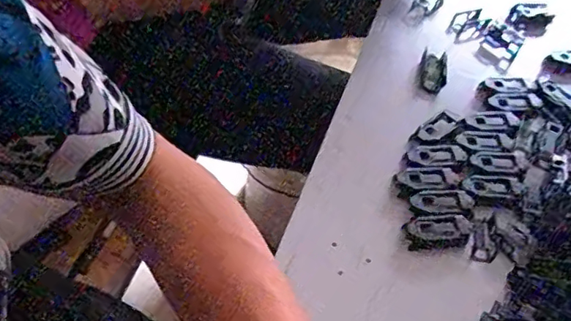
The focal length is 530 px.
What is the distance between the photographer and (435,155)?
1.423 feet

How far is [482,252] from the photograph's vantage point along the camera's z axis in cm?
38.8

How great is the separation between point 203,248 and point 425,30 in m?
0.40

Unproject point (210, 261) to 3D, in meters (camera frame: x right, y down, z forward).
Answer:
(-0.040, 0.055, 0.282)

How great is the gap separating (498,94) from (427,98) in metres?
0.07

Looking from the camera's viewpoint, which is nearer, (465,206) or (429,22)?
(465,206)

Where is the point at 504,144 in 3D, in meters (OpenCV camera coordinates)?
(0.188, -0.013, 0.458)

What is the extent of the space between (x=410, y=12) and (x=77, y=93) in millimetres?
420

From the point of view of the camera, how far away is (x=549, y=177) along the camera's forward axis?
436 millimetres

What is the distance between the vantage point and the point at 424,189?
413mm

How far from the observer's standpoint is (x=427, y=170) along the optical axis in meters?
0.42

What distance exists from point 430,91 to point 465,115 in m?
0.05

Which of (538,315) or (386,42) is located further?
(386,42)

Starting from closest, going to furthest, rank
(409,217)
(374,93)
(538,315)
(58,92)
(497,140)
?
(58,92), (538,315), (409,217), (497,140), (374,93)

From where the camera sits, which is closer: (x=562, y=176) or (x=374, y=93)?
(x=562, y=176)

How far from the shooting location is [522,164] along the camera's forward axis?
17.72 inches

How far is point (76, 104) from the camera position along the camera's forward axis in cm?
26.8

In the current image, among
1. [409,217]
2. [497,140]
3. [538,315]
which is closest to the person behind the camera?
[538,315]

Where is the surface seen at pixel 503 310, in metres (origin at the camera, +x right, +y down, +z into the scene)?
(0.148, 0.102, 0.350)

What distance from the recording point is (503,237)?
15.55 inches

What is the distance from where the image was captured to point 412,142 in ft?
1.47

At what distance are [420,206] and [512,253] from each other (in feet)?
0.25

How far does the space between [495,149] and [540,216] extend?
7.2cm
